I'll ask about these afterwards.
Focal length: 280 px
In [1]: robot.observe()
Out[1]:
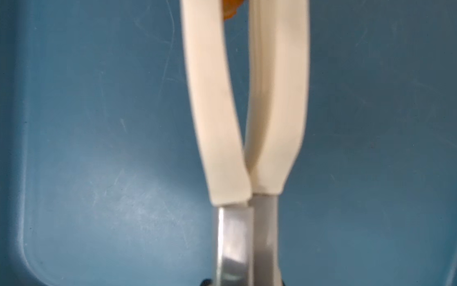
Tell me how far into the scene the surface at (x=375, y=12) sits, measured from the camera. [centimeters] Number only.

14

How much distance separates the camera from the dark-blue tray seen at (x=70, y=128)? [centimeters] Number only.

14

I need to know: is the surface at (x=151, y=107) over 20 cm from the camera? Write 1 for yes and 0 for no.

0

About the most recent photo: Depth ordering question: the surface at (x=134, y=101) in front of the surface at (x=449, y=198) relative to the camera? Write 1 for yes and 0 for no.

1

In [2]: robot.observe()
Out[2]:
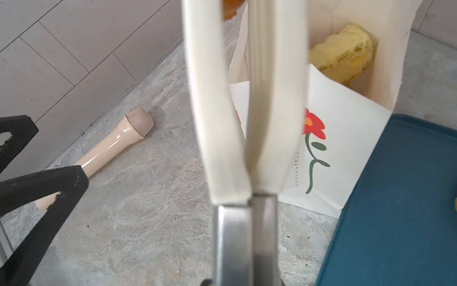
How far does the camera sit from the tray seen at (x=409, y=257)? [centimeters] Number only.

33

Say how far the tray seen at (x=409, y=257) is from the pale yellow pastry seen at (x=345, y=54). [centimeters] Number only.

24

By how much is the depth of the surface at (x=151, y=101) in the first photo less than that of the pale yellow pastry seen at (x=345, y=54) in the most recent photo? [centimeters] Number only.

20

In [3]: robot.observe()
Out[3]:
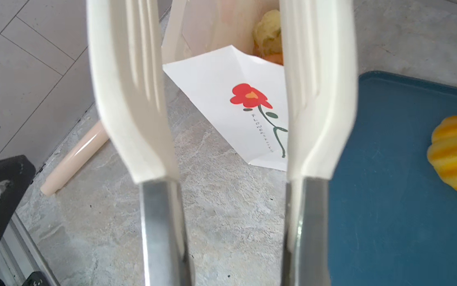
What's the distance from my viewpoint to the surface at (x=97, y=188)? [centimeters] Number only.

51

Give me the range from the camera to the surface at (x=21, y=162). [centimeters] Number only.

20

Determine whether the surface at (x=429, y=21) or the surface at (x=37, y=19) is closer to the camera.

surface at (x=429, y=21)

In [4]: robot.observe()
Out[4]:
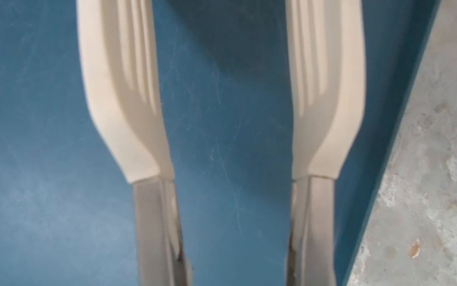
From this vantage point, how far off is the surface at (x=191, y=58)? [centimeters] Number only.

13

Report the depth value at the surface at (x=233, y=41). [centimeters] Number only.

13

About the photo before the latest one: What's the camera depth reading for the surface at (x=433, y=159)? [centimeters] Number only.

33

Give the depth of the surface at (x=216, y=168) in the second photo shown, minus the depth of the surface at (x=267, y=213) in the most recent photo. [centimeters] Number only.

-8

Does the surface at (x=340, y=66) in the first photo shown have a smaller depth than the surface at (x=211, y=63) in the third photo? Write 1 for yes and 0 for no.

1

